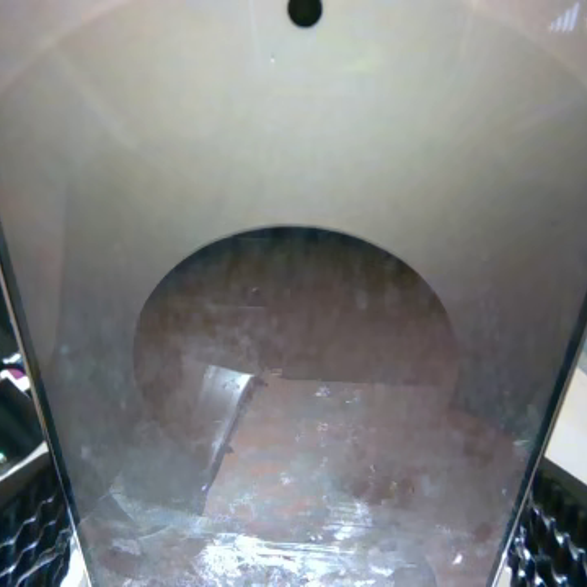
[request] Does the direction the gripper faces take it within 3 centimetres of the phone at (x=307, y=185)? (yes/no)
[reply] no
